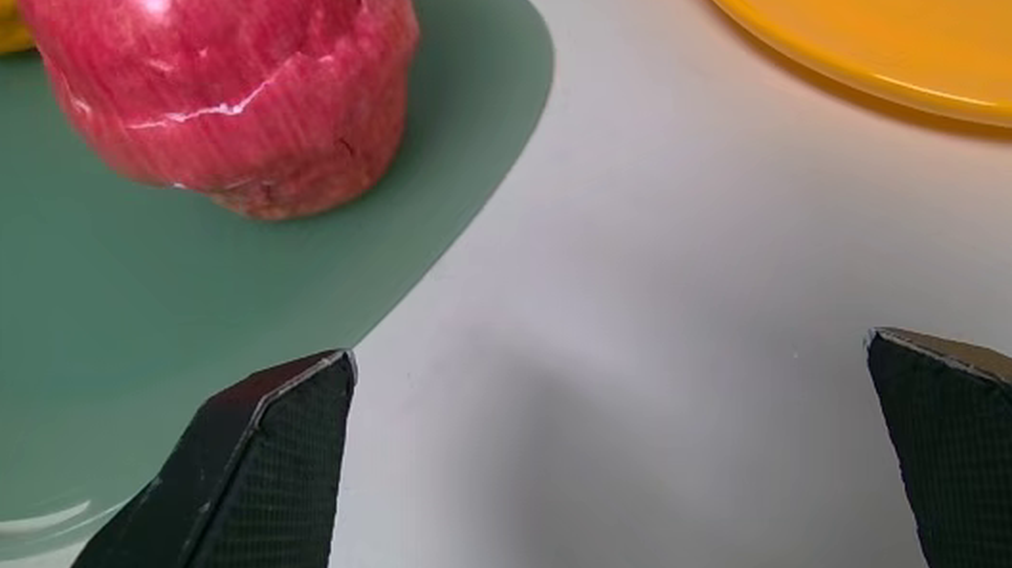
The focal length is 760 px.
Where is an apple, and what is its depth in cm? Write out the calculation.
Pixel: (222, 39)
Edges: (37, 43), (416, 43)
Size in the image = 416 − 37 = 379 px
Actual size ≈ 6.9 cm
Distance from the camera = focal length × actual size / size in the image = 760 × 6.9 / 379 = 13.8 cm
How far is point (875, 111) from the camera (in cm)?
18.1
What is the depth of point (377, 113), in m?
0.157
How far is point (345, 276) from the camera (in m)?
0.171
